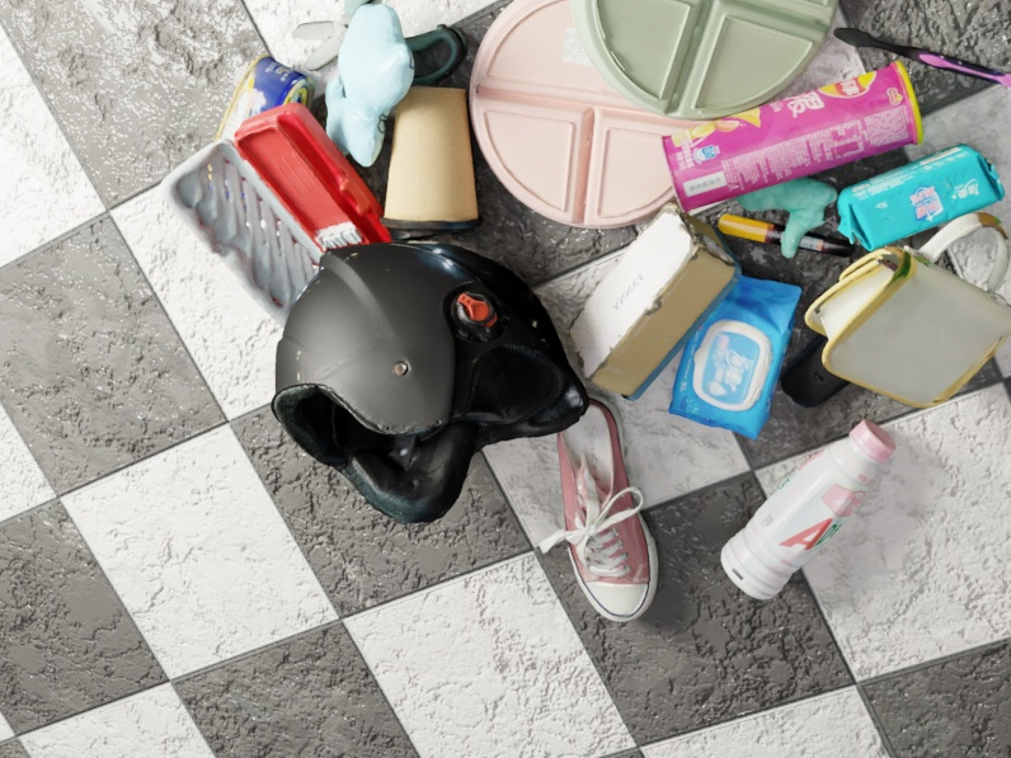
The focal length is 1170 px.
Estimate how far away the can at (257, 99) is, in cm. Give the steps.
Edge pixels: (215, 135), (315, 87)
Actual size parallel to the image plane ≈ 10.4 cm
Size in pixels = sqrt((315 - 215)^2 + (135 - 87)^2) = 111 px
Distance from the camera = focal length * actual size / size in pixels = 1170 * 10.4 / 111 = 109.6 cm
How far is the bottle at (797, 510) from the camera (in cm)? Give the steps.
Edge pixels: (882, 429), (734, 585)
Actual size parallel to the image plane ≈ 20.2 cm
Size in pixels = sqrt((882 - 734)^2 + (585 - 429)^2) = 215 px
Distance from the camera = focal length * actual size / size in pixels = 1170 * 20.2 / 215 = 109.9 cm
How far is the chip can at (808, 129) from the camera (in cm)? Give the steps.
Edge pixels: (670, 173), (916, 100)
Actual size parallel to the image plane ≈ 21.6 cm
Size in pixels = sqrt((916 - 670)^2 + (173 - 100)^2) = 257 px
Distance from the camera = focal length * actual size / size in pixels = 1170 * 21.6 / 257 = 98.3 cm
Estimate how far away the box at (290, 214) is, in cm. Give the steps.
Edge pixels: (173, 171), (285, 320)
Actual size parallel to the image plane ≈ 17.2 cm
Size in pixels = sqrt((285 - 173)^2 + (320 - 171)^2) = 186 px
Distance from the camera = focal length * actual size / size in pixels = 1170 * 17.2 / 186 = 108.2 cm
